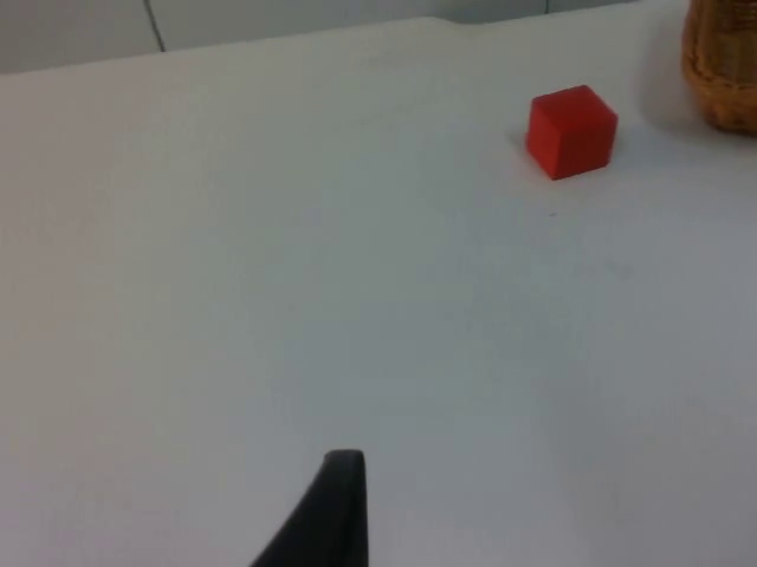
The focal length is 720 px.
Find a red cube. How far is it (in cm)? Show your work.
Location: (573, 132)
Opposite edges: (526, 144), (618, 119)
Size in the image = √((618 - 526)² + (144 - 119)²) = 95 px
Physical size ≈ 7.3 cm
Distance = focal length × physical size / size in the image = 720 × 7.3 / 95 = 55.3 cm
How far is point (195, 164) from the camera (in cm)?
60.5
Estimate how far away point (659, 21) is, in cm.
72.0
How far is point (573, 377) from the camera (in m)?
0.455
